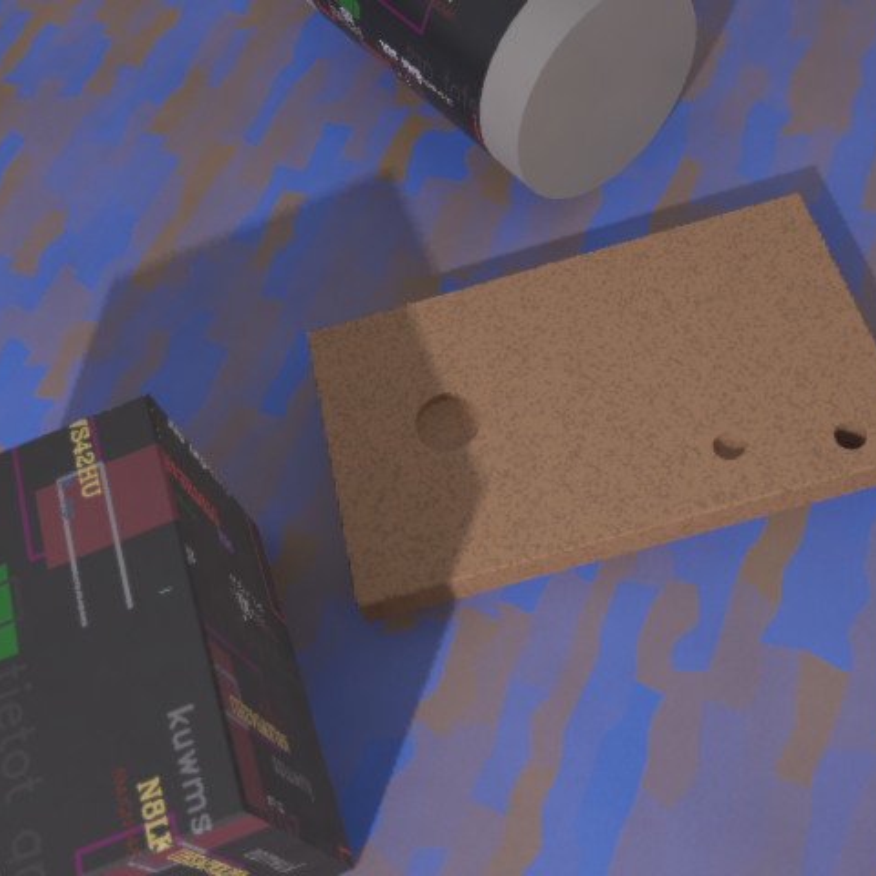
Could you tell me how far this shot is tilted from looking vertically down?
30°
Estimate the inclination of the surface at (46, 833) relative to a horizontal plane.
0°
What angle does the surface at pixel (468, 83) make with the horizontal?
68°
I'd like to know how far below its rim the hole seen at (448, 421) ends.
0.3 cm
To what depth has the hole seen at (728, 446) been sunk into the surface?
0.3 cm
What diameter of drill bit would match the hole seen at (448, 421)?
1.6 cm
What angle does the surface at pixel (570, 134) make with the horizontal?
90°
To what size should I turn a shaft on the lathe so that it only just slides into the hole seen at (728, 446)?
0.7 cm
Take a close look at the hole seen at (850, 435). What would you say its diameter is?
0.7 cm
